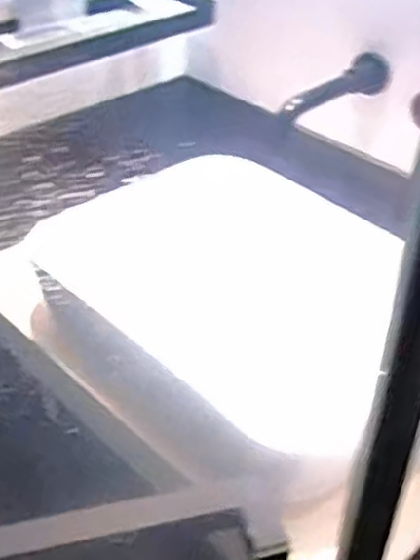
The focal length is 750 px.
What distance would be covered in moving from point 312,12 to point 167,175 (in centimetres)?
34.5

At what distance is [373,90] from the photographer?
3.364 ft

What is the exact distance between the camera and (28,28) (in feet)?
3.399

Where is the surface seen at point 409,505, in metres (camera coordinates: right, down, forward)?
(0.275, 0.311, 1.037)

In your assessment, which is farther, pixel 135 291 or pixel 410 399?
pixel 135 291

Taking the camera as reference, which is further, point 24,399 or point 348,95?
point 24,399

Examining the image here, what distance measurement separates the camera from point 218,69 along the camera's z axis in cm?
132.2

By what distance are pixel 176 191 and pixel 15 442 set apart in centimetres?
47.1

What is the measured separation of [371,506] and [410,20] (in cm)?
68.7

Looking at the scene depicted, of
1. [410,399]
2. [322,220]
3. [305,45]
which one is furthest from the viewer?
[305,45]

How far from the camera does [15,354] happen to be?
118.6 cm

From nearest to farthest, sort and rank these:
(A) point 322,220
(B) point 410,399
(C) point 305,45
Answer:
(B) point 410,399 → (A) point 322,220 → (C) point 305,45

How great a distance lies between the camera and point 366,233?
3.615 feet

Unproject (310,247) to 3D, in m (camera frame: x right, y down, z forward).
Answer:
(0.153, -0.050, 1.146)

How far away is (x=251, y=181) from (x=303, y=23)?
283 mm

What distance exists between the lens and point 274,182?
1.166m

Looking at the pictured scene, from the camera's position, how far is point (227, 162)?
46.67 inches

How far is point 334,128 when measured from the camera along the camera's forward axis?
1087 millimetres

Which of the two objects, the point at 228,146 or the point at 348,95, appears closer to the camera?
the point at 348,95

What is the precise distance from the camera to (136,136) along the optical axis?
1.268 m

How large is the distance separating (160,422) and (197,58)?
684 mm

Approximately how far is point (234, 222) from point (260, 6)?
37.4 cm

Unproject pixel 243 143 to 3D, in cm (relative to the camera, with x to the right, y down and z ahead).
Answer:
(5.6, -22.8, 126.2)
